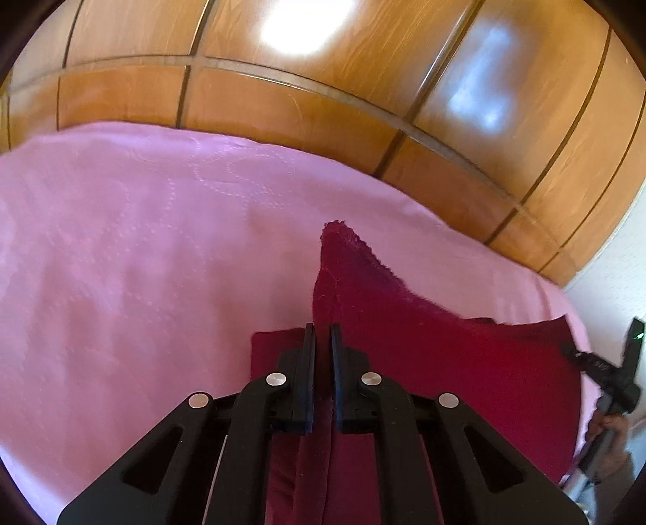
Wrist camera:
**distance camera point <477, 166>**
I'd estimate 41.0 centimetres.

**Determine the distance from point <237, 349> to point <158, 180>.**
About 21.2 centimetres, straight-line.

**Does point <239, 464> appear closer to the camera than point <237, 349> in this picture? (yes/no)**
Yes.

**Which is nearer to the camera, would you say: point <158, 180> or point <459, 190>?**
Point <158, 180> is nearer the lens.

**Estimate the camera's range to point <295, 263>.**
It's roughly 22.4 centimetres from the lens.

